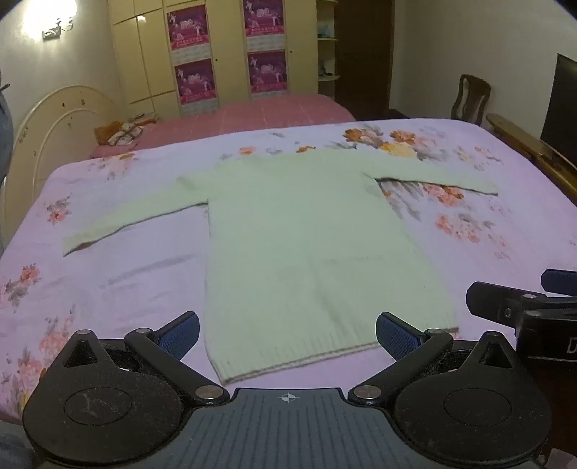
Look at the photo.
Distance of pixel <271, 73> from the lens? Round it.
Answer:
2.5 m.
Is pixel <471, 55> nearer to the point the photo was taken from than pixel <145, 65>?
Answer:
Yes.
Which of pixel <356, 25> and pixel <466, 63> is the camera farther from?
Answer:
Pixel <356, 25>.
